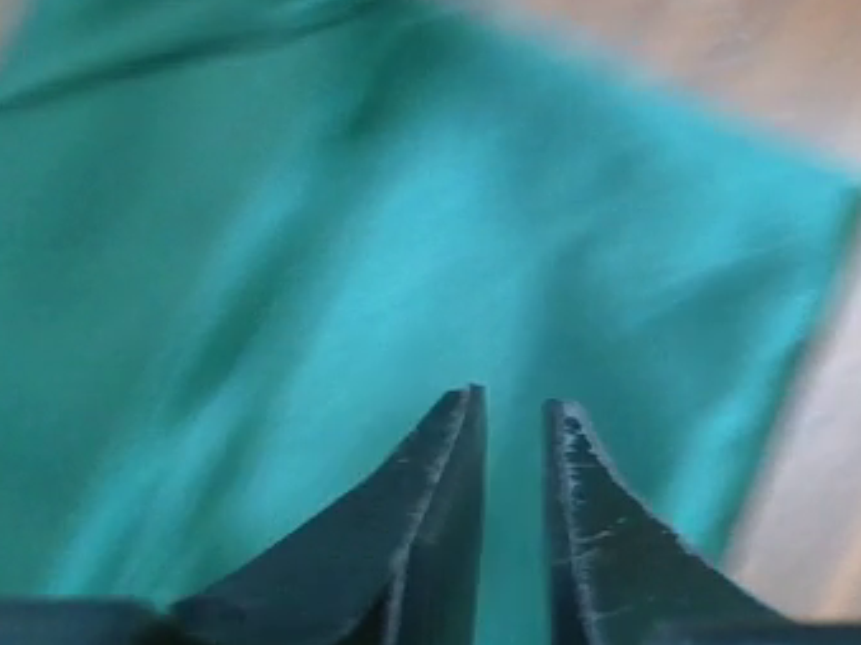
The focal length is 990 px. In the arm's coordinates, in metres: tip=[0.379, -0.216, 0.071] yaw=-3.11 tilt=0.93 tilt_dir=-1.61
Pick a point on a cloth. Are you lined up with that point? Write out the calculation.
Cloth: pixel (255, 204)
Going straight down, the gripper lands at: (498, 397)
Error right in the image ≈ -0.049 m
Error up in the image ≈ 0.039 m
Image right, in the arm's axes = (cos(yaw), sin(yaw)) = (cos(-3.11), sin(-3.11)) = (-1.000, -0.032)
Image up, in the arm's axes = (-sin(yaw), cos(yaw)) = (0.032, -1.000)
Move = error right * image right + error up * image up = -0.049 * (-1.000, -0.032) + 0.039 * (0.032, -1.000) = (0.050, -0.037) m
New position = tip + move = (0.379, -0.216) + (0.050, -0.037) = (0.429, -0.253) m
Length of the move = sqrt(0.050^2 + (-0.037)^2) = 0.062 m
Lined up (within 0.02 m)? 0.062 >= 0.02, so no
